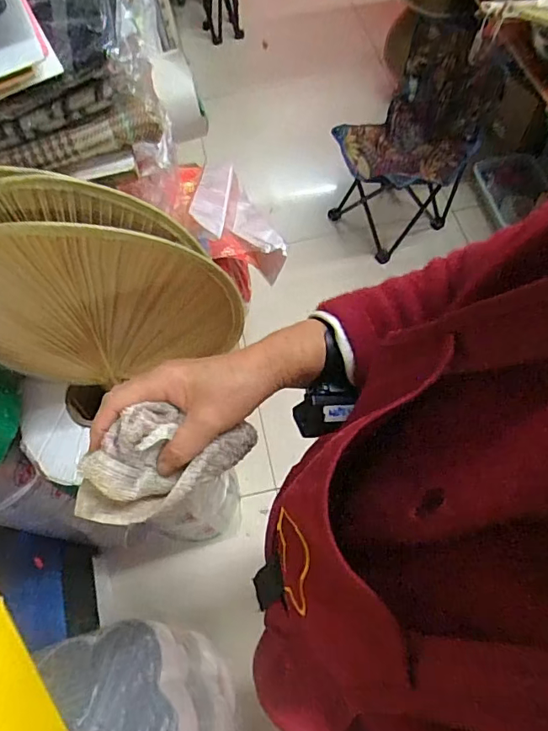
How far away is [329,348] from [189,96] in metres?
0.874

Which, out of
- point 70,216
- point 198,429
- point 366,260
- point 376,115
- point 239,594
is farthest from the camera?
point 376,115

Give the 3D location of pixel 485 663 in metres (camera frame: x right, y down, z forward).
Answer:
(0.098, 0.138, 0.232)

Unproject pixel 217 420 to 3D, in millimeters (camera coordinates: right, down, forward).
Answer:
(-42, 41, 372)

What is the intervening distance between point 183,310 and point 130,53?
0.881ft

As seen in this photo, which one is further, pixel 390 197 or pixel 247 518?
pixel 390 197

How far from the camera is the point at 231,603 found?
4.275 ft

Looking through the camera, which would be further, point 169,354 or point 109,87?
point 169,354

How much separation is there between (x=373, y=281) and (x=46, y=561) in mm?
1296

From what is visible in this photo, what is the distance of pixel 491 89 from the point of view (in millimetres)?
1351

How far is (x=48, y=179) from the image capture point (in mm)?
446

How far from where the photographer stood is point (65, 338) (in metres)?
0.608

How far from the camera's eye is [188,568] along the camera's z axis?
4.240 ft

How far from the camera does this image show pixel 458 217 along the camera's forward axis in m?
1.882

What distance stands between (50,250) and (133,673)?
0.629 metres

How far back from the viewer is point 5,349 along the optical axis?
0.646 meters

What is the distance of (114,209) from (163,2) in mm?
2224

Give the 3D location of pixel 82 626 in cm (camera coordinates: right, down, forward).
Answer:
(-39.7, 54.0, 104.1)

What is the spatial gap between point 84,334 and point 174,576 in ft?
2.907

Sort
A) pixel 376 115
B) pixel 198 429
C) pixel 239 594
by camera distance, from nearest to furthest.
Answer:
pixel 198 429, pixel 239 594, pixel 376 115

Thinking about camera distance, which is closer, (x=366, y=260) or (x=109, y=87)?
(x=109, y=87)

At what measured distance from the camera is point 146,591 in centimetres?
124.2

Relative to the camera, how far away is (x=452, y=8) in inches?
65.78
